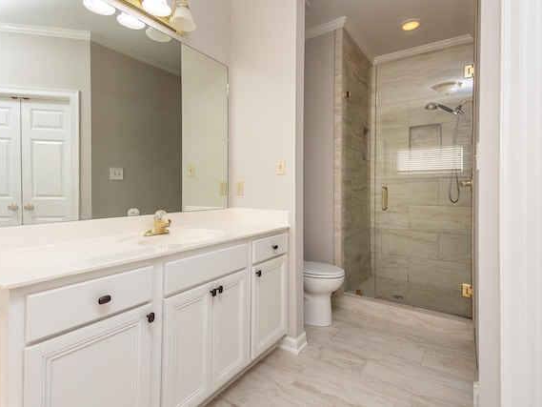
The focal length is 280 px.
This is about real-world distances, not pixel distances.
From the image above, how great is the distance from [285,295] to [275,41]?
5.71ft

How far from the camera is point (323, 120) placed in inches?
106

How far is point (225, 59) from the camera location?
2.11 metres

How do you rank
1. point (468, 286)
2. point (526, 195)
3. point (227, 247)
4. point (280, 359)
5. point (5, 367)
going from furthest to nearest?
point (468, 286)
point (280, 359)
point (227, 247)
point (526, 195)
point (5, 367)

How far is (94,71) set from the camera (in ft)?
4.59

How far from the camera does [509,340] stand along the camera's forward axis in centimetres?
100

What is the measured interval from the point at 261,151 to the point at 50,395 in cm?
163

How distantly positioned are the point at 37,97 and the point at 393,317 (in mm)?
2709

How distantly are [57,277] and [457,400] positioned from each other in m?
1.89

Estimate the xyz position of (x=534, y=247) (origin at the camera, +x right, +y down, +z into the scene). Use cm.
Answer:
(91, 15, 95)

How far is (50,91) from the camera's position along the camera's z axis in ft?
4.08

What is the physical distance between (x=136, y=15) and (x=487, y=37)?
5.58 ft

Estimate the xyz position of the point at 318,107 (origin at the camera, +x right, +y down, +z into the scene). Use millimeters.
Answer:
(463, -934, 2714)

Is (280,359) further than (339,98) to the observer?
No

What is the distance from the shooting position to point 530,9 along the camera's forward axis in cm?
95

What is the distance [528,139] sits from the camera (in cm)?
95

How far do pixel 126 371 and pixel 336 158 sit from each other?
88.0 inches

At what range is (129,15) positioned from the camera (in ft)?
5.01

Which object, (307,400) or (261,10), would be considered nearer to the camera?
(307,400)

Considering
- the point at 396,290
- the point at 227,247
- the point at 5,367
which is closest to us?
the point at 5,367

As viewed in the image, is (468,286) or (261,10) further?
(468,286)

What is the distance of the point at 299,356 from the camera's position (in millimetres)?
1851

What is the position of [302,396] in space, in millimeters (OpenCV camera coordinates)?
(166, 1018, 1474)
